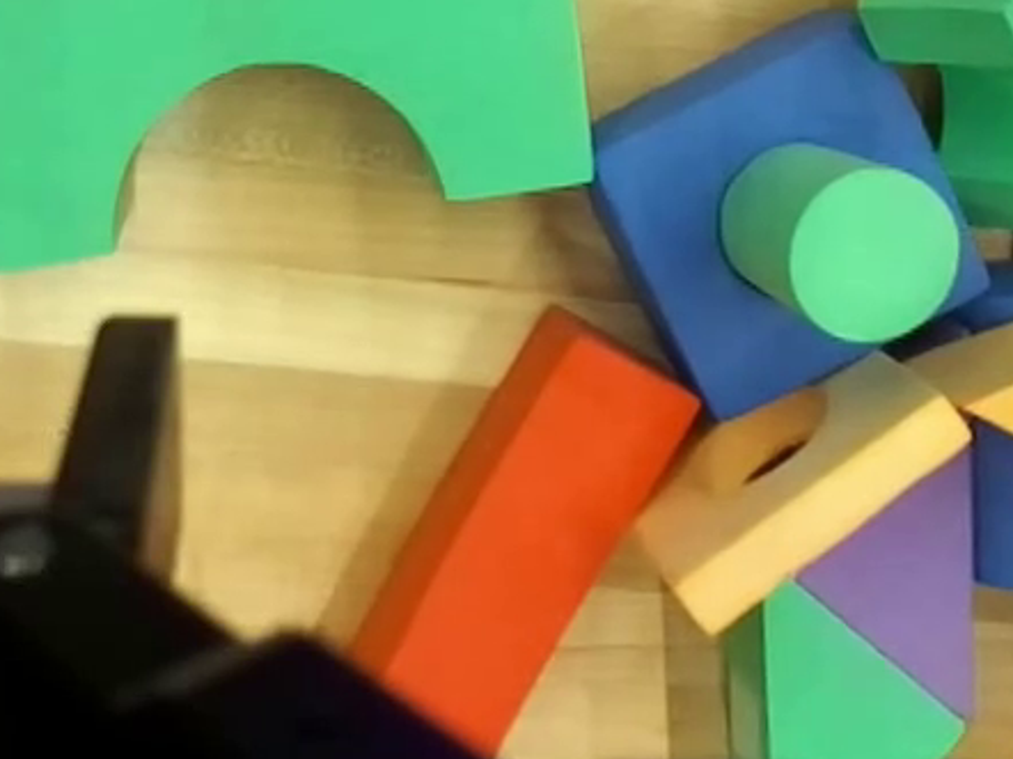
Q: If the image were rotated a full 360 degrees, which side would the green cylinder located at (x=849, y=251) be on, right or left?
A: right
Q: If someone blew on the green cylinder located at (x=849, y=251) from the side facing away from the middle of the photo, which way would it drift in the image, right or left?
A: left
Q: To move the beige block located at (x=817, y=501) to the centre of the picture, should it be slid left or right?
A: left
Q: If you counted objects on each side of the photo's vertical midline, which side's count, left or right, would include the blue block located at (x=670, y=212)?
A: right
